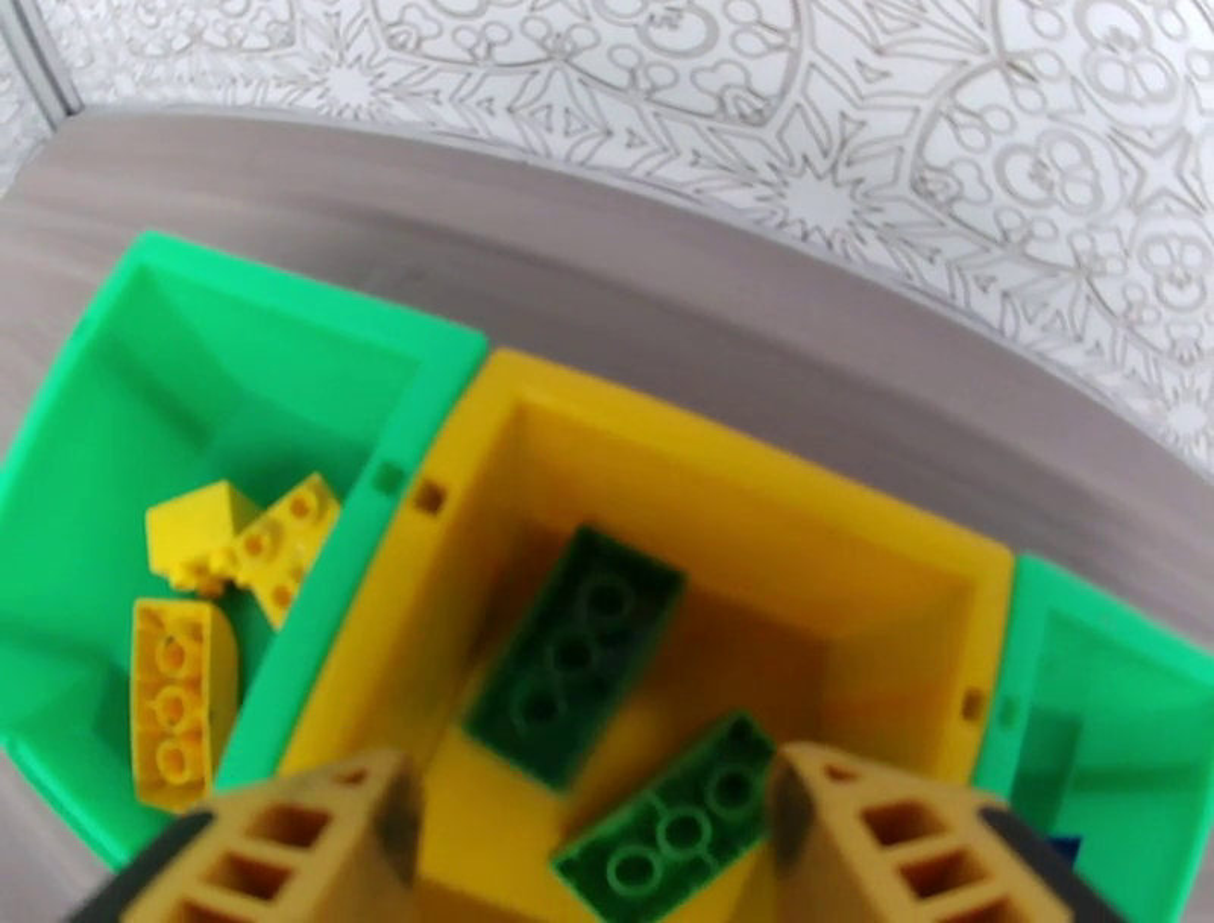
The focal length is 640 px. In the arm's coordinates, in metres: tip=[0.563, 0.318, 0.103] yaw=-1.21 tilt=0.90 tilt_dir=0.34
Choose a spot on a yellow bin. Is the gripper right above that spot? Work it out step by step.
Yellow bin: at (727, 439)
Spot straight below the gripper: (603, 761)
Offset right in the picture ≈ 0.022 m
Offset up in the picture ≈ 0.061 m
Picture right, in the arm's axes = (cos(yaw), sin(yaw)) = (cos(-1.21), sin(-1.21)) = (0.353, -0.936)
Picture up, in the arm's axes = (-sin(yaw), cos(yaw)) = (0.936, 0.353)
Move = offset right × picture right + offset up × picture up = 0.022 × (0.353, -0.936) + 0.061 × (0.936, 0.353) = (0.065, 0.001) m
New position = tip + move = (0.563, 0.318) + (0.065, 0.001) = (0.628, 0.319) m
Distance to move = √(0.065² + 0.001²) = 0.065 m
Lined up (within 0.02 m)? 0.065 ≥ 0.02, so no
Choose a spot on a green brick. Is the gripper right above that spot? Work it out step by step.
Green brick: at (669, 828)
Spot straight below the gripper: (603, 761)
Offset right in the picture ≈ 0.016 m
Offset up in the picture ≈ -0.017 m
Picture right, in the arm's axes = (cos(yaw), sin(yaw)) = (cos(-1.21), sin(-1.21)) = (0.353, -0.936)
Picture up, in the arm's axes = (-sin(yaw), cos(yaw)) = (0.936, 0.353)
Move = offset right × picture right + offset up × picture up = 0.016 × (0.353, -0.936) + (-0.017) × (0.936, 0.353) = (-0.010, -0.021) m
New position = tip + move = (0.563, 0.318) + (-0.010, -0.021) = (0.553, 0.297) m
Distance to move = √((-0.010)² + (-0.021)²) = 0.023 m
Lined up (within 0.02 m)? 0.023 ≥ 0.02, so no
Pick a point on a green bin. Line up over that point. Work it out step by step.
Green bin: at (304, 296)
Spot straight below the gripper: (603, 761)
Offset right in the picture ≈ -0.070 m
Offset up in the picture ≈ 0.096 m
Picture right, in the arm's axes = (cos(yaw), sin(yaw)) = (cos(-1.21), sin(-1.21)) = (0.353, -0.936)
Picture up, in the arm's axes = (-sin(yaw), cos(yaw)) = (0.936, 0.353)
Move = offset right × picture right + offset up × picture up = -0.070 × (0.353, -0.936) + 0.096 × (0.936, 0.353) = (0.065, 0.099) m
New position = tip + move = (0.563, 0.318) + (0.065, 0.099) = (0.628, 0.417) m
Distance to move = √(0.065² + 0.099²) = 0.118 m
Lined up before moving (within 0.02 m)? 0.118 ≥ 0.02, so no
